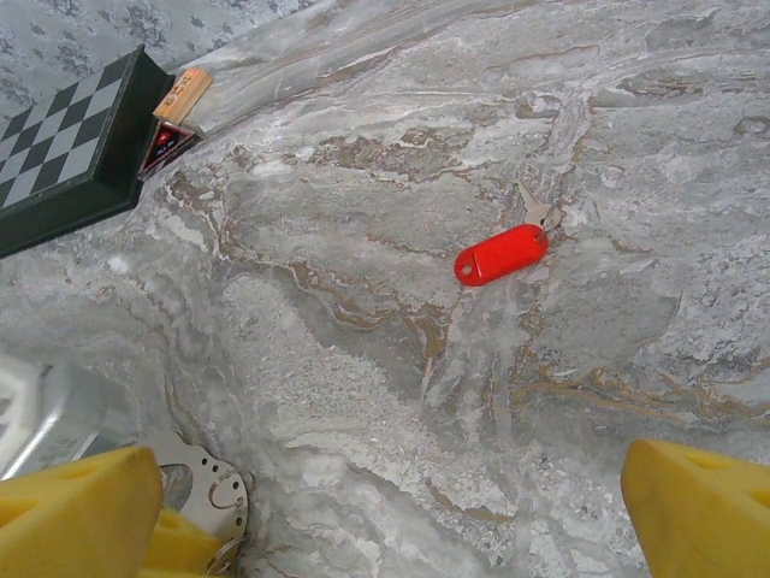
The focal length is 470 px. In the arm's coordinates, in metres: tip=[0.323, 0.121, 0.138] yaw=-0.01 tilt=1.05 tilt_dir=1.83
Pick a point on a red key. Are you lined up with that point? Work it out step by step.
Red key: pixel (501, 254)
Spot straight below the gripper: (521, 518)
Error right in the picture ≈ 0.012 m (measured parallel to the ground, though from here the point appears left of the landing spot)
Error up in the picture ≈ 0.118 m
Picture right, in the arm's axes = (cos(yaw), sin(yaw)) = (cos(-0.01), sin(-0.01)) = (1.000, -0.010)
Picture up, in the arm's axes = (-sin(yaw), cos(yaw)) = (0.010, 1.000)
Move = error right × picture right + error up × picture up = 0.012 × (1.000, -0.010) + 0.118 × (0.010, 1.000) = (0.013, 0.118) m
Goal = tip + move = (0.323, 0.121) + (0.013, 0.118) = (0.336, 0.239) m
Distance to move = √(0.013² + 0.118²) = 0.119 m
Lined up (within 0.02 m)? 0.119 ≥ 0.02, so no
